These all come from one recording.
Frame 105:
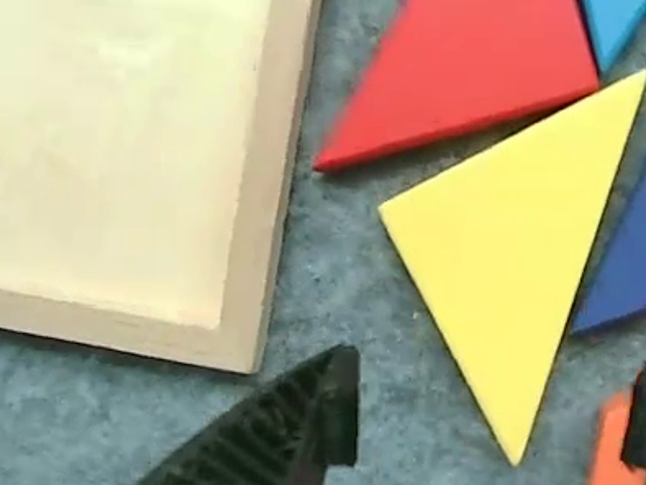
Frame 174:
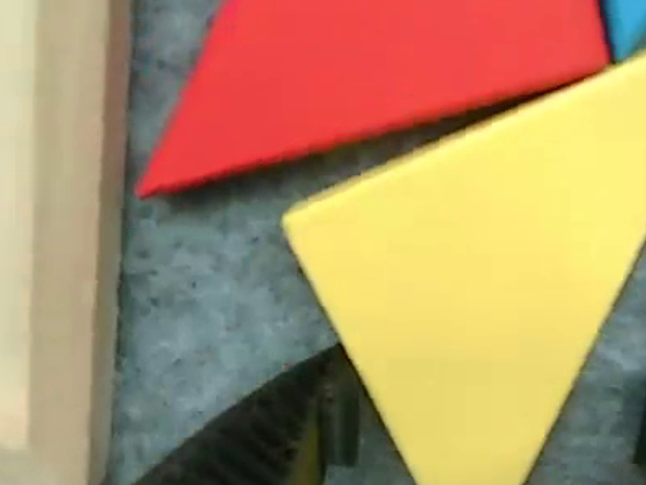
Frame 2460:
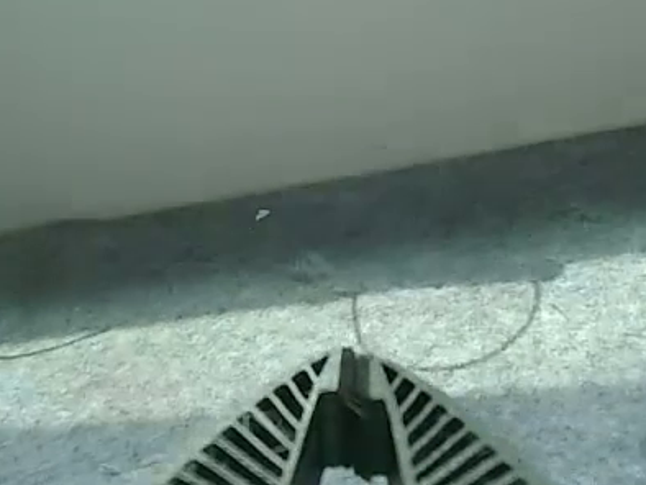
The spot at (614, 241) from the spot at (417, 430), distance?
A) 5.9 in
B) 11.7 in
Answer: B
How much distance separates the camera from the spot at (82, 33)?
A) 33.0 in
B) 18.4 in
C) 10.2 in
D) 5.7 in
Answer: B
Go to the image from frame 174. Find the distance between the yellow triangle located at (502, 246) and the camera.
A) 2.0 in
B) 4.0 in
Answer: B
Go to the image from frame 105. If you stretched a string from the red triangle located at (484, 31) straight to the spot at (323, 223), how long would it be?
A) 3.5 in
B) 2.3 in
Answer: B
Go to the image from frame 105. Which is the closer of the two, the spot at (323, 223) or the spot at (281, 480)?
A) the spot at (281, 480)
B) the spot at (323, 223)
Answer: A
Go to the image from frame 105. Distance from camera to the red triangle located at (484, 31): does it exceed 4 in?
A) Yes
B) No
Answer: A
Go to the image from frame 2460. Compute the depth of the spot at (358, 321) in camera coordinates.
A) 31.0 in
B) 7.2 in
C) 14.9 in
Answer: C
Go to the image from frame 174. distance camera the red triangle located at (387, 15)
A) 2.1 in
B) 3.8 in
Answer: B
